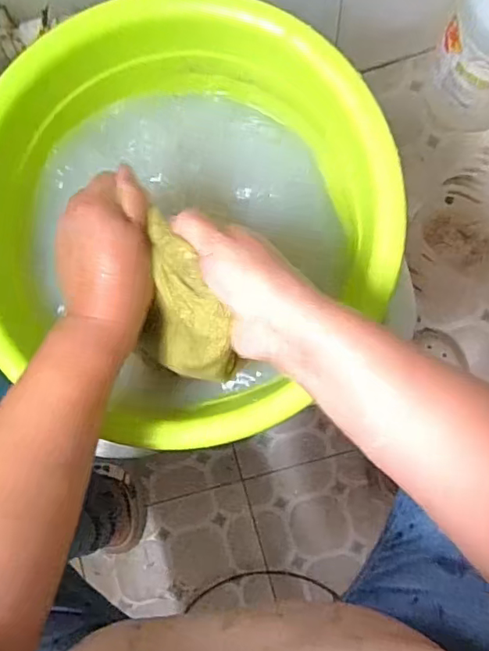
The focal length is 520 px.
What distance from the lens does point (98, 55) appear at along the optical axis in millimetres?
436

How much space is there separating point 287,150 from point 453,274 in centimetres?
46.2

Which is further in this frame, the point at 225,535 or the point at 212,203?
the point at 225,535

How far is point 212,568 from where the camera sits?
817 millimetres

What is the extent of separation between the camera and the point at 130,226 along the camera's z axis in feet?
1.170

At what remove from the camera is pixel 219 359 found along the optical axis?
35.3 centimetres

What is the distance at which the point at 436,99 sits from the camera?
34.30 inches

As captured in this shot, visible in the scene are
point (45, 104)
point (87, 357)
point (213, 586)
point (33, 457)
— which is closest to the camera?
point (33, 457)

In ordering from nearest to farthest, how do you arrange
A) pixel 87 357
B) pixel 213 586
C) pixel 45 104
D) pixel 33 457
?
pixel 33 457
pixel 87 357
pixel 45 104
pixel 213 586

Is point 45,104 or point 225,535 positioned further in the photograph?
point 225,535

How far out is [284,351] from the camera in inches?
12.15

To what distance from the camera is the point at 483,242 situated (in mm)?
822

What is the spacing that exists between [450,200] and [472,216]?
4.2 centimetres

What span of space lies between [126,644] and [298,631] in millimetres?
94

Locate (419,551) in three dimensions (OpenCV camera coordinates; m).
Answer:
(0.130, 0.168, 0.377)

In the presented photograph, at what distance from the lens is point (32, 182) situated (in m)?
0.465

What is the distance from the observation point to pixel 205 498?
0.832m

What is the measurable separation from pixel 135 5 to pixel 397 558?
47.4cm

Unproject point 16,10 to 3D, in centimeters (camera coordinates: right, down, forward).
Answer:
(-25.5, -34.9, 61.2)

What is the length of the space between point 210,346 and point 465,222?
24.64 inches

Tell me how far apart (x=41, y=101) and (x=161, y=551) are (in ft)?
2.227

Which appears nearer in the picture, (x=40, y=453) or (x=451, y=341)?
(x=40, y=453)

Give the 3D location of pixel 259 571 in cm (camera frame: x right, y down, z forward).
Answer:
(2.5, 39.9, 81.5)
